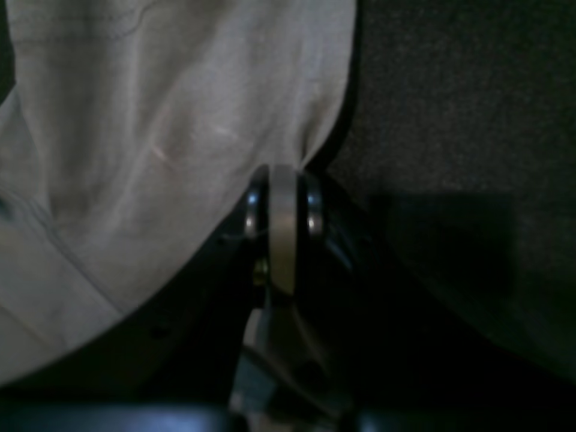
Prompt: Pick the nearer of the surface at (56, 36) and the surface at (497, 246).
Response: the surface at (497, 246)

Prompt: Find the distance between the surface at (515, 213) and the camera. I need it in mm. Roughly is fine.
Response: 101 millimeters

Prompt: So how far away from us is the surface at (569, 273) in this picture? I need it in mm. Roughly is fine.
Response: 99 millimeters

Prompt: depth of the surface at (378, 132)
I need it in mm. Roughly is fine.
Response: 110 millimeters

